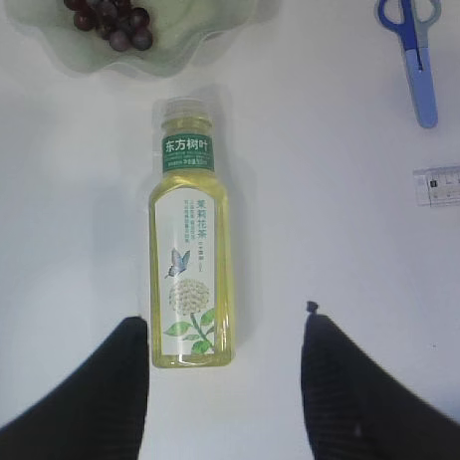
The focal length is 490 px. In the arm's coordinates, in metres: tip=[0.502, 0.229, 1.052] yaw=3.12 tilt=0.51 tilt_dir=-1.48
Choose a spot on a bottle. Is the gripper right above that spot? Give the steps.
Bottle: at (189, 243)
Where the gripper would land: (240, 309)
Gap right in the picture ≈ -0.036 m
Gap up in the picture ≈ 0.049 m
Picture right, in the arm's axes = (cos(yaw), sin(yaw)) = (cos(3.12), sin(3.12)) = (-1.000, 0.022)
Picture up, in the arm's axes = (-sin(yaw), cos(yaw)) = (-0.022, -1.000)
Move = gap right * picture right + gap up * picture up = -0.036 * (-1.000, 0.022) + 0.049 * (-0.022, -1.000) = (0.035, -0.050) m
Goal = tip + move = (0.502, 0.229) + (0.035, -0.050) = (0.537, 0.179) m
Distance to move = sqrt(0.035^2 + (-0.050)^2) = 0.061 m
Lined up (within 0.02 m)? 0.061 >= 0.02, so no
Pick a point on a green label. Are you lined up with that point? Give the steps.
Green label: at (185, 151)
Where the gripper would land: (240, 309)
Gap right in the picture ≈ -0.042 m
Gap up in the picture ≈ 0.121 m
Picture right, in the arm's axes = (cos(yaw), sin(yaw)) = (cos(3.12), sin(3.12)) = (-1.000, 0.022)
Picture up, in the arm's axes = (-sin(yaw), cos(yaw)) = (-0.022, -1.000)
Move = gap right * picture right + gap up * picture up = -0.042 * (-1.000, 0.022) + 0.121 * (-0.022, -1.000) = (0.039, -0.122) m
Goal = tip + move = (0.502, 0.229) + (0.039, -0.122) = (0.541, 0.107) m
Distance to move = sqrt(0.039^2 + (-0.122)^2) = 0.128 m
Lined up (within 0.02 m)? 0.128 >= 0.02, so no
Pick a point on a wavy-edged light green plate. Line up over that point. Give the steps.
Wavy-edged light green plate: at (180, 22)
Where the gripper would land: (240, 309)
Gap right in the picture ≈ -0.054 m
Gap up in the picture ≈ 0.253 m
Picture right, in the arm's axes = (cos(yaw), sin(yaw)) = (cos(3.12), sin(3.12)) = (-1.000, 0.022)
Picture up, in the arm's axes = (-sin(yaw), cos(yaw)) = (-0.022, -1.000)
Move = gap right * picture right + gap up * picture up = -0.054 * (-1.000, 0.022) + 0.253 * (-0.022, -1.000) = (0.048, -0.254) m
Goal = tip + move = (0.502, 0.229) + (0.048, -0.254) = (0.550, -0.025) m
Distance to move = sqrt(0.048^2 + (-0.254)^2) = 0.258 m
Lined up before the move (within 0.02 m)? 0.258 >= 0.02, so no
